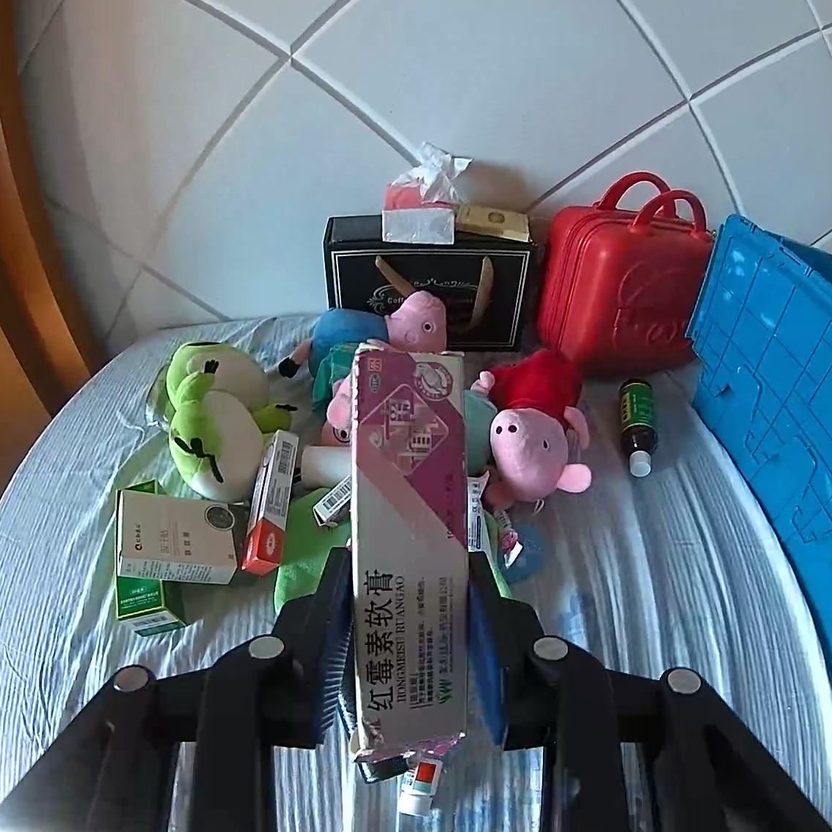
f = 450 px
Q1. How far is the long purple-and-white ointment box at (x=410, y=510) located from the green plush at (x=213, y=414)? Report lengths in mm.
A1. 378 mm

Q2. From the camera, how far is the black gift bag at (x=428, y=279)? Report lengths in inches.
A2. 22.2 in

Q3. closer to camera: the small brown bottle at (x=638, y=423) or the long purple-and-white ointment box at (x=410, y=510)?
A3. the long purple-and-white ointment box

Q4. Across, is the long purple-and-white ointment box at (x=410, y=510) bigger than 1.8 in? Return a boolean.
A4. false

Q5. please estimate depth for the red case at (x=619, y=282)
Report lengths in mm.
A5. 480 mm

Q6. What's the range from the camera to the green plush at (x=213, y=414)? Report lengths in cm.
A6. 42.4 cm

